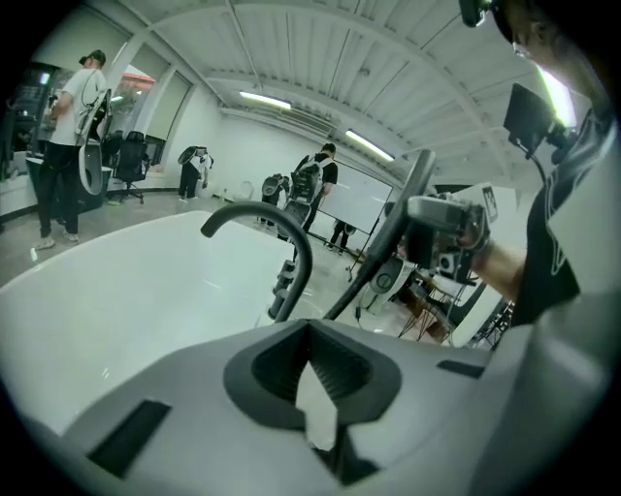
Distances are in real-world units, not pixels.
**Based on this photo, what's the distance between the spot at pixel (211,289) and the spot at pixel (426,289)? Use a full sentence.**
The spot at pixel (211,289) and the spot at pixel (426,289) sit about 3.8 metres from each other.

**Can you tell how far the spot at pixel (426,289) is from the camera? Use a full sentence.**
In camera coordinates, the spot at pixel (426,289) has a depth of 2.7 metres.

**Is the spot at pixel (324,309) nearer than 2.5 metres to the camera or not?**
yes

